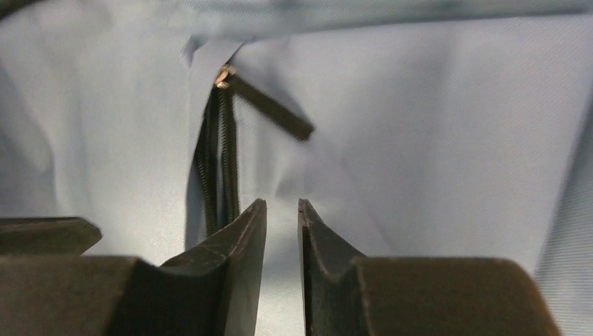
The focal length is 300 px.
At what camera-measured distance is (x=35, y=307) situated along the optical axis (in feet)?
0.099

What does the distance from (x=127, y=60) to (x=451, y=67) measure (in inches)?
7.35

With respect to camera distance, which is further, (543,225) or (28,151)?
(28,151)

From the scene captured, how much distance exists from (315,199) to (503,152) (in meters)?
0.080

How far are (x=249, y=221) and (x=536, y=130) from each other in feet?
0.361

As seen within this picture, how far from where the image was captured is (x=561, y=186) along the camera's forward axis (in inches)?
4.34

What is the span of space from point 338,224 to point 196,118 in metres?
0.083

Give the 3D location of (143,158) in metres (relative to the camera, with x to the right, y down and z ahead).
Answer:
(-0.103, -0.005, 0.206)

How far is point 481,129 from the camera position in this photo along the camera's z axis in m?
0.117

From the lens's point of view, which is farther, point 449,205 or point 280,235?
point 280,235

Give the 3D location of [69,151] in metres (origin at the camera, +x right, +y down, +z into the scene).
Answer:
(-0.166, -0.011, 0.220)

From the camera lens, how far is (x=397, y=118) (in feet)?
0.425

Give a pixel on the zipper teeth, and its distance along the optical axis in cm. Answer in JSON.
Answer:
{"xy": [225, 152], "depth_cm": 15.6}

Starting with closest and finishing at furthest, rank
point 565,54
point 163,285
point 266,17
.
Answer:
point 163,285 < point 565,54 < point 266,17

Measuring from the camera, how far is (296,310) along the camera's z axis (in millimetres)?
165

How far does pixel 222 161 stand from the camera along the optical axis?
0.521 ft

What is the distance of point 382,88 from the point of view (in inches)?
5.16

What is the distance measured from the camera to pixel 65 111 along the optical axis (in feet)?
0.690
